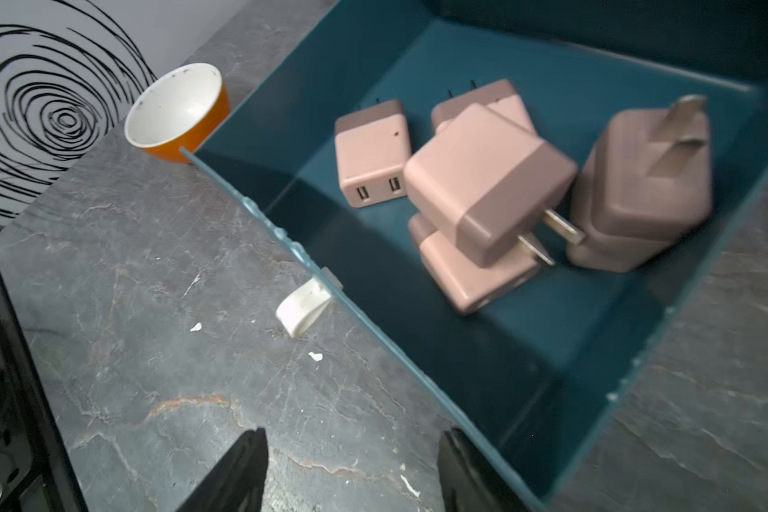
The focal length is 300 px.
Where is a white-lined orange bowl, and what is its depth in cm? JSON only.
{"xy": [176, 110], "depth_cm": 36.3}
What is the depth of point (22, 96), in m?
0.419
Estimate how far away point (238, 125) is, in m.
0.161
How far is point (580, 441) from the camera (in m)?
0.071
